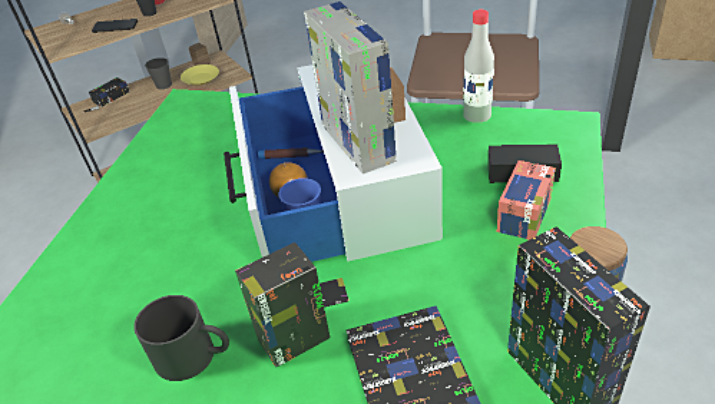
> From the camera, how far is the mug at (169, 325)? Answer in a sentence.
The camera sees the mug at (169, 325) at a depth of 1014 mm.
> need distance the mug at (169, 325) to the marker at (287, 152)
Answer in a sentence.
A straight line from the mug at (169, 325) to the marker at (287, 152) would be 455 mm long.
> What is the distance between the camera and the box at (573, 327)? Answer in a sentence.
The range from the camera to the box at (573, 327) is 755 mm.
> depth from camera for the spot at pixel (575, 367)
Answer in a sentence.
Looking through the camera, the spot at pixel (575, 367) is about 786 mm away.
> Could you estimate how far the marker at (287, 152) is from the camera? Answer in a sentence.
Measured from the camera, the marker at (287, 152) is 1334 mm away.
